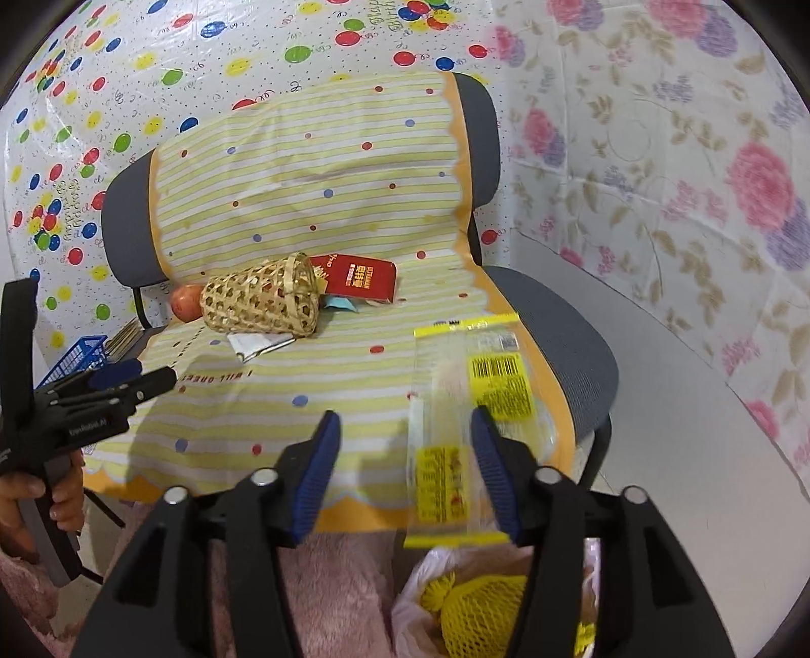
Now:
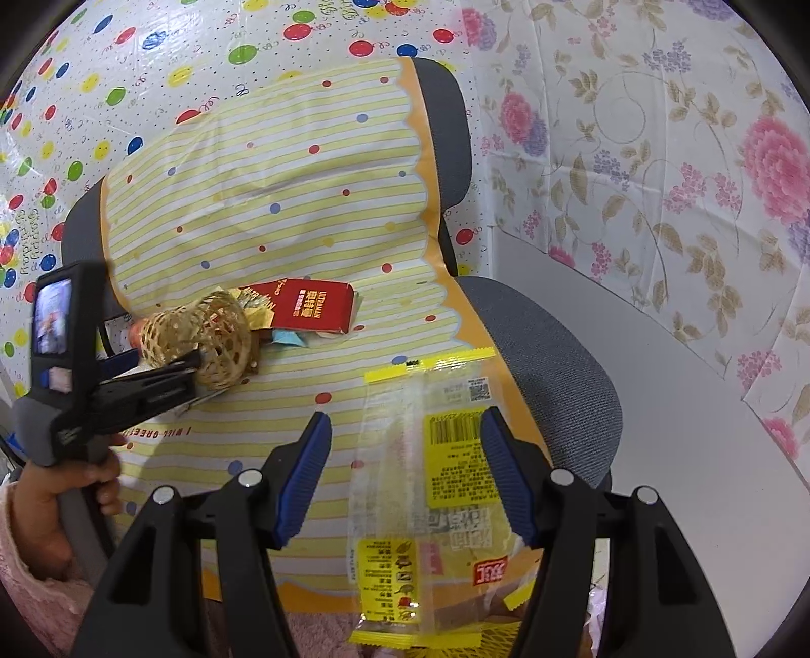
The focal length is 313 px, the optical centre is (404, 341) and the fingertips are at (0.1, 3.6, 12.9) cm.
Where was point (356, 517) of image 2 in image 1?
[413, 433]
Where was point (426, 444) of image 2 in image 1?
[470, 379]
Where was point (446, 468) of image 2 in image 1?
[487, 394]
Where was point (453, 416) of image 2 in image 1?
[490, 359]
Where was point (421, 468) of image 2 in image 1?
[467, 395]
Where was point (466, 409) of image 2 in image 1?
[500, 354]
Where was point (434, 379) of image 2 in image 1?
[472, 334]
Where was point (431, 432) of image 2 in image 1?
[474, 369]
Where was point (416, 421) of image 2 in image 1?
[460, 364]
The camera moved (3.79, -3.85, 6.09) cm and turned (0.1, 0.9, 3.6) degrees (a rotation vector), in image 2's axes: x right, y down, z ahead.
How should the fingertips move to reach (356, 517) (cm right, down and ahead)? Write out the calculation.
In image 1: (413, 433)
Lens distortion: too large to triangulate
Depth by eye ≈ 16.9 cm
Right of the camera ≈ -3.0 cm
Down from the camera ≈ 10.8 cm
From the fingertips = (right, down, depth) - fingertips = (-3.0, 10.8, 16.9) - (0.1, 3.6, 12.9) = (-3.1, 7.2, 4.0) cm
Between the fingers? no
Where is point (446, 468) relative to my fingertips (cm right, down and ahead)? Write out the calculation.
In image 1: (487, 394)
Lens distortion: too large to triangulate
Depth by eye ≈ 17.5 cm
Right of the camera ≈ 2.5 cm
Down from the camera ≈ 7.6 cm
From the fingertips = (right, down, depth) - fingertips = (2.5, 7.6, 17.5) - (0.1, 3.6, 12.9) = (2.4, 4.0, 4.6) cm
Between the fingers? no
